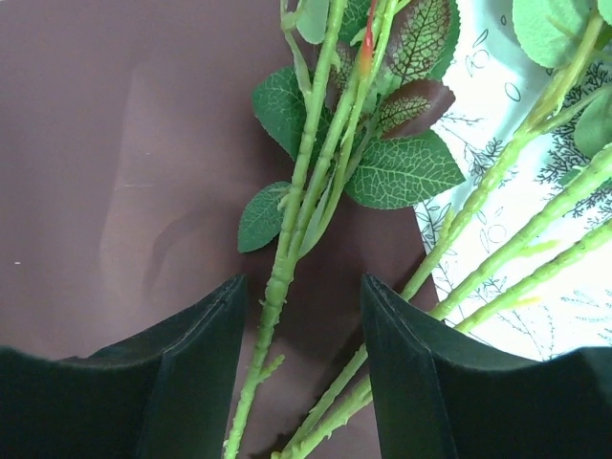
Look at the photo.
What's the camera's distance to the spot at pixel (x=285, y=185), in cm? I'd estimate 14.4 cm.
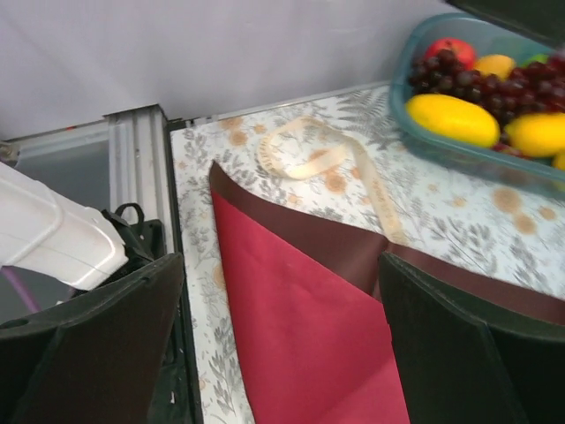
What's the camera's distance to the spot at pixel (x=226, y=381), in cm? I'd estimate 41.3 cm.
